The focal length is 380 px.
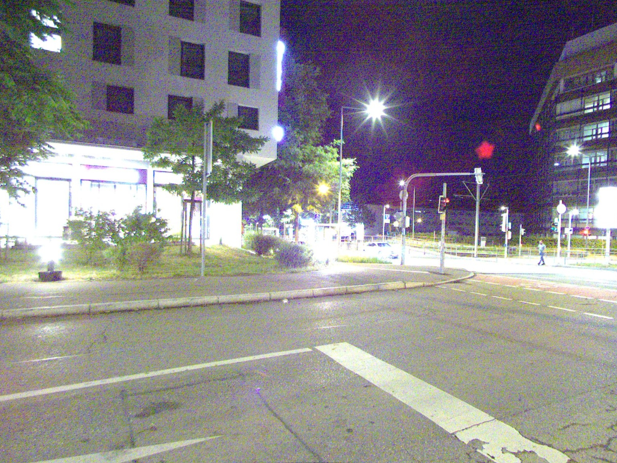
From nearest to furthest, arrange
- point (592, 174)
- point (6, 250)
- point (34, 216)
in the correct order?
point (6, 250) → point (34, 216) → point (592, 174)

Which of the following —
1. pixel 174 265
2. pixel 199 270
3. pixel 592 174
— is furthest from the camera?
pixel 592 174

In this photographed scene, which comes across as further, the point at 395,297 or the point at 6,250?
the point at 6,250

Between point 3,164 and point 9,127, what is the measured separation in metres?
1.32

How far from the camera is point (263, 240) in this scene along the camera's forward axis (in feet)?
58.1

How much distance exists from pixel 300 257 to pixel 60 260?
22.5ft

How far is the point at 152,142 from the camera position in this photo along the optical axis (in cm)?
1383

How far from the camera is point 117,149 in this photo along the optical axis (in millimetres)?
17541

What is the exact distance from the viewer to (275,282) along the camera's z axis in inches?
354

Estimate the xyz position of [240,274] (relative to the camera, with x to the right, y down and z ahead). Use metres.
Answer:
(-1.73, 1.06, 9.79)

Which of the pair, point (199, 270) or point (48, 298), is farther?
point (199, 270)

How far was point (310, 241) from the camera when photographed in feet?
46.4

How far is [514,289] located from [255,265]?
24.4 feet

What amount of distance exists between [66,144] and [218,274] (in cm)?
1157

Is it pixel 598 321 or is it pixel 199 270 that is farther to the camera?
pixel 199 270

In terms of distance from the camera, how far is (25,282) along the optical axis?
7.57 metres

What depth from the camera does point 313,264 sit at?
12.5 m

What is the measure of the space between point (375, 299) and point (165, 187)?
959cm

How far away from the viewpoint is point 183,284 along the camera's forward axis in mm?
8202

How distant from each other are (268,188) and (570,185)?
47.9 metres

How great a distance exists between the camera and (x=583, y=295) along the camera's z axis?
30.7 ft

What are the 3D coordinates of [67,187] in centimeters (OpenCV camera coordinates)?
(-1144, -199, 1850)

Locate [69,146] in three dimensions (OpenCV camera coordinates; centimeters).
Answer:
(-1048, -358, 1707)
